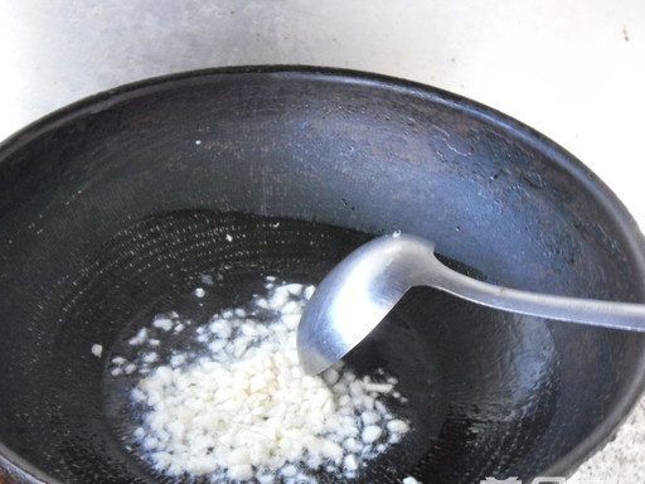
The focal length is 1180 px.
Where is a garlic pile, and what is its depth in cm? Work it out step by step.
Location: (256, 401)
Opposite edges: (112, 366), (399, 439)
Apparent size = sqrt((399 - 112)**2 + (439 - 366)**2) = 296 px
True size ~ 13.0 cm
Depth = focal length * true size / apparent size = 1180 * 13.0 / 296 = 51.8 cm
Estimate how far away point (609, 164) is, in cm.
63.8
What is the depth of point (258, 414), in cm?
51.5
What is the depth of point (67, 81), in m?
0.60
